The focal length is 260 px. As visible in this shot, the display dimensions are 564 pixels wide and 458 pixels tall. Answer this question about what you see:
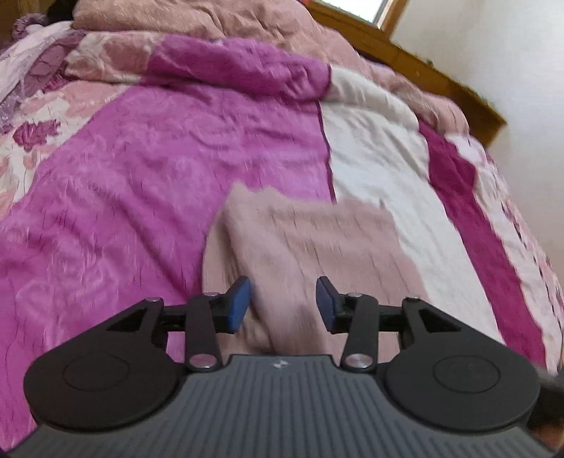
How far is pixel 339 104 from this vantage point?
566 mm

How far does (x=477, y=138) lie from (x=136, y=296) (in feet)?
8.32

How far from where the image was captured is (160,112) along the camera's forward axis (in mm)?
386

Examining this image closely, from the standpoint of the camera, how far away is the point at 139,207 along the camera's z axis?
0.24m

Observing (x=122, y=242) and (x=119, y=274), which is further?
(x=122, y=242)

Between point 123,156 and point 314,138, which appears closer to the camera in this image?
point 123,156

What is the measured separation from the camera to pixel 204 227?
10.28 inches

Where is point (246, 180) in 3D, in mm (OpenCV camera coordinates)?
(-46, -53, 343)

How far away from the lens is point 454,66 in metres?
1.99

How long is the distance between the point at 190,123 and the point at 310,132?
228 millimetres

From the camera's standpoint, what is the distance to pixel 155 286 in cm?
20.3

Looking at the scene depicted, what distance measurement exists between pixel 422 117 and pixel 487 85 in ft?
6.51

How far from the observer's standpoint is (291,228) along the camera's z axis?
24.5cm

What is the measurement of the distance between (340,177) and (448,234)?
0.24 metres

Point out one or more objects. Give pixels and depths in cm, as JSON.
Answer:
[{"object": "sweater", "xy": [310, 239], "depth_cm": 24.0}]

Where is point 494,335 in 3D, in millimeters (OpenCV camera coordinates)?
(325, 176, 276)

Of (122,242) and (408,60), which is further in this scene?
(408,60)

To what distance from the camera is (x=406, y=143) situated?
1.799 ft
